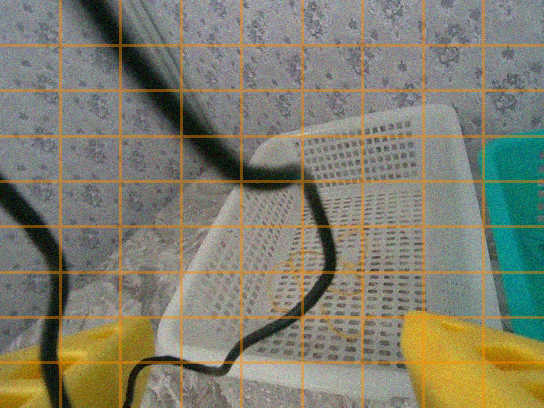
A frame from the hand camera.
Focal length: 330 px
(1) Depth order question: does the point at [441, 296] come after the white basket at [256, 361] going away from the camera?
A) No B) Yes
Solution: B
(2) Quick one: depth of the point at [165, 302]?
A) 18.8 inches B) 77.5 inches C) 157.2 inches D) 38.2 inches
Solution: A
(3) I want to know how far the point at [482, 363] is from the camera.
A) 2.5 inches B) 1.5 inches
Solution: A
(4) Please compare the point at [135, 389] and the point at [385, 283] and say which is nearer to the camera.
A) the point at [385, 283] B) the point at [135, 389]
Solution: B
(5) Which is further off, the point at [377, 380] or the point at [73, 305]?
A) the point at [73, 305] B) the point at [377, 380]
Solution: A
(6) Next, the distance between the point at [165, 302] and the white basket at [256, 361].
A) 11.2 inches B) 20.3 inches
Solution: A
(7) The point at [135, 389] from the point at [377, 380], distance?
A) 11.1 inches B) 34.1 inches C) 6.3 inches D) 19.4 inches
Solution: C
